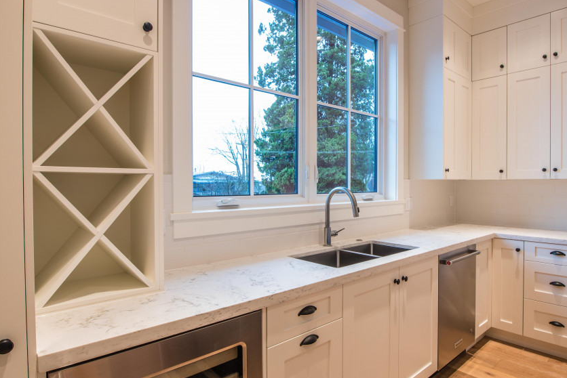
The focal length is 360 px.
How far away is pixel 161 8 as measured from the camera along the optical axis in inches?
53.5

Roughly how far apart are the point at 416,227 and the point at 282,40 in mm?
1880

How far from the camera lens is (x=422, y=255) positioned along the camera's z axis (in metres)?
1.94

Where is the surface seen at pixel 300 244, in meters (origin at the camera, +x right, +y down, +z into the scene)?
(0.12, 0.34, 2.18)

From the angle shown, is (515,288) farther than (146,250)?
Yes

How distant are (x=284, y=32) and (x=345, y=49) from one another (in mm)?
607

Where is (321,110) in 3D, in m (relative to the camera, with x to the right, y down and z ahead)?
(0.27, -0.54, 2.43)

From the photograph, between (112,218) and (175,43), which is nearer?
(112,218)

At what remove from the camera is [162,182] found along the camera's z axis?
1382 mm

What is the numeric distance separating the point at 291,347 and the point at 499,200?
8.95 ft

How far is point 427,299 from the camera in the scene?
78.7 inches

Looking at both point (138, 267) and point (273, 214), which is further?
point (273, 214)

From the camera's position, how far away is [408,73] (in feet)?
9.63

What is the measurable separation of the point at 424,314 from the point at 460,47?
2.28m

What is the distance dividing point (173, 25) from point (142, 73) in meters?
0.41

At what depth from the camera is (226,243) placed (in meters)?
1.87

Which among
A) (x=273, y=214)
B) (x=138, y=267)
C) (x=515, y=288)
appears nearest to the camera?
(x=138, y=267)

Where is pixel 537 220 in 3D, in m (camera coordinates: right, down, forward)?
(2.25, 0.28, 2.87)

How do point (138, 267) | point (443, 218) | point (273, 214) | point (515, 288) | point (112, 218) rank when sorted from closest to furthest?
1. point (112, 218)
2. point (138, 267)
3. point (273, 214)
4. point (515, 288)
5. point (443, 218)

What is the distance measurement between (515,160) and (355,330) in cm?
221

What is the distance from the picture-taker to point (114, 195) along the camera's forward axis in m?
1.46

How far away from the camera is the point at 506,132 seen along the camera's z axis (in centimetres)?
283

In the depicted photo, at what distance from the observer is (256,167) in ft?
6.89
